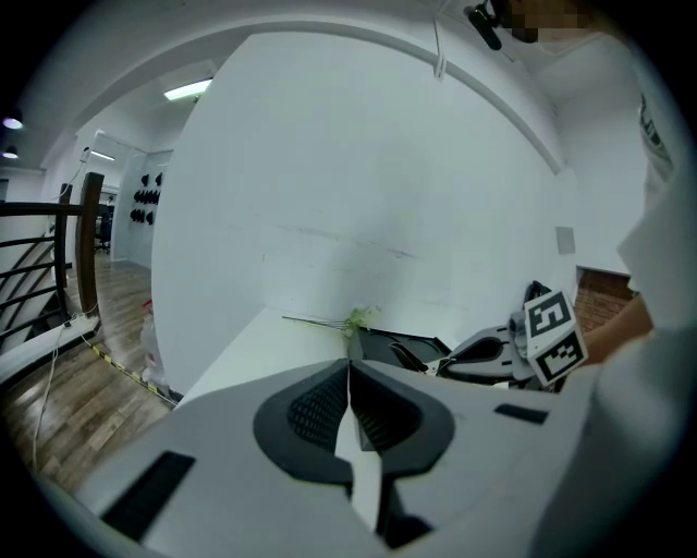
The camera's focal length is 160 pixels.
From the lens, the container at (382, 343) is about 14 in away.
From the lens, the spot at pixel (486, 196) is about 22 in away.
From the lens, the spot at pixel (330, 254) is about 21 in away.
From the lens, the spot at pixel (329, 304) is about 22 in away.
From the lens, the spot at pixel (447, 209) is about 22 in away.
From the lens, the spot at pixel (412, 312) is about 24 in away.
